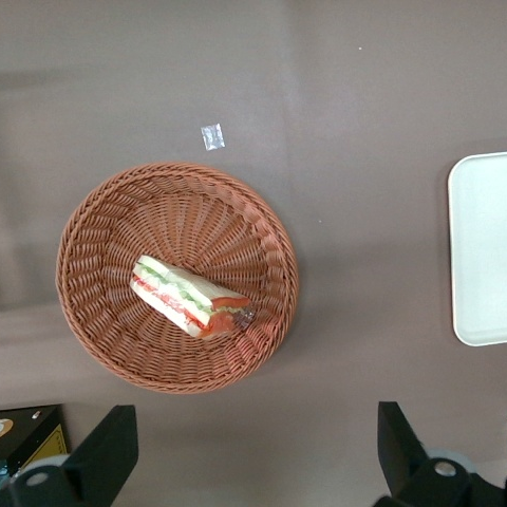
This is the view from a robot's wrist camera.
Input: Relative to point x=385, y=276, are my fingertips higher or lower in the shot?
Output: lower
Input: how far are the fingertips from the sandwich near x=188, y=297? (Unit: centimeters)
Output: 31.2
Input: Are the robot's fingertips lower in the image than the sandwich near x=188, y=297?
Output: yes
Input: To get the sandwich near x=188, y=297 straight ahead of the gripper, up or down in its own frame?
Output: down
